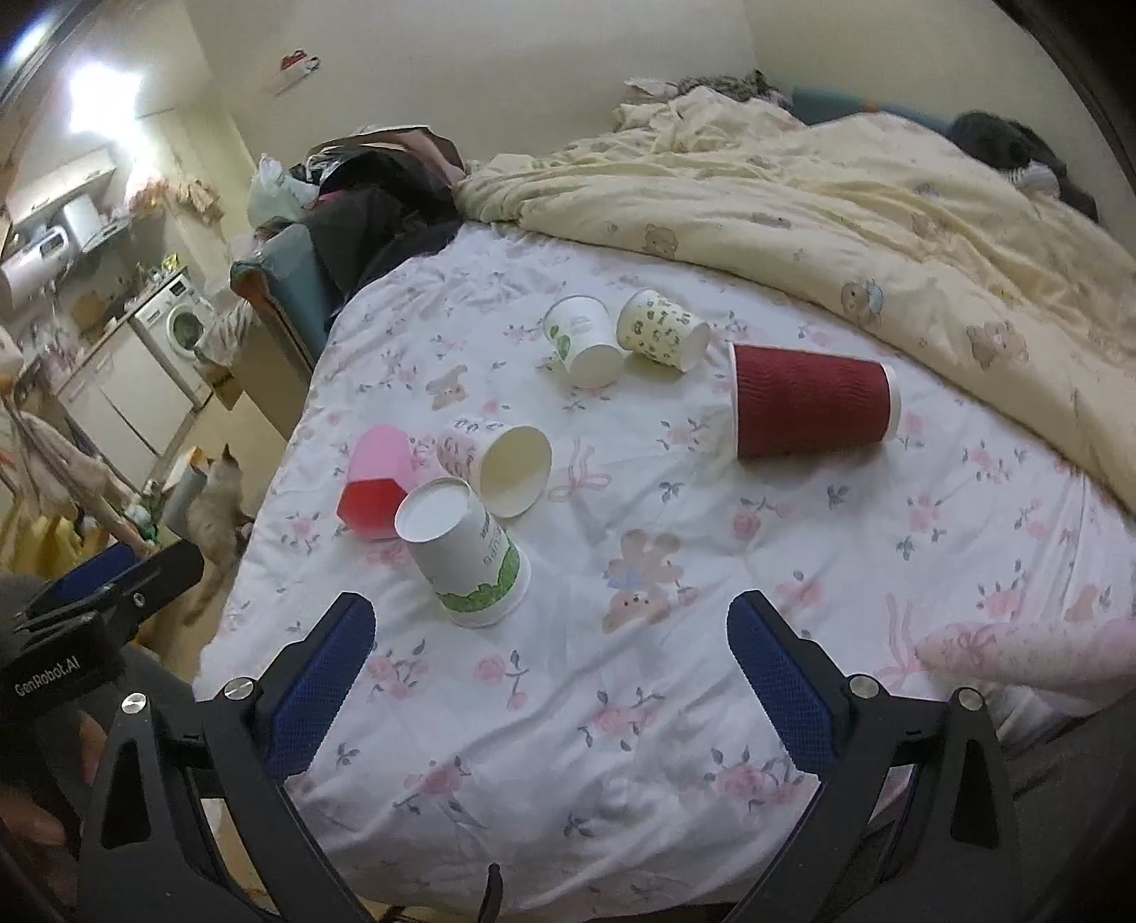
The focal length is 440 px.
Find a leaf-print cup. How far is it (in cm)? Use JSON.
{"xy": [475, 569], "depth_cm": 25.5}
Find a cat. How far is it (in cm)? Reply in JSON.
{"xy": [219, 527], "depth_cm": 105.7}
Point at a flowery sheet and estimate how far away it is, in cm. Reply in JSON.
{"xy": [593, 745], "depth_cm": 20.2}
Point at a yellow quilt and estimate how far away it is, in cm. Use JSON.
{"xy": [865, 216], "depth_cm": 40.9}
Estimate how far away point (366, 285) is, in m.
0.731
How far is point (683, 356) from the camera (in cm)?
37.6
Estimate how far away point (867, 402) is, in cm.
23.9
